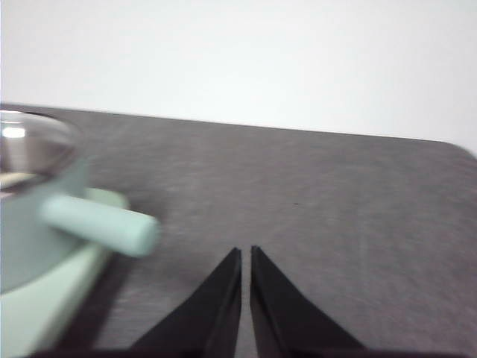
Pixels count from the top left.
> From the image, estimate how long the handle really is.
Looks like 8.8 centimeters.
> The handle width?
Just about 2.9 centimeters.
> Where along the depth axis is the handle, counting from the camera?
About 24.0 centimeters from the camera.
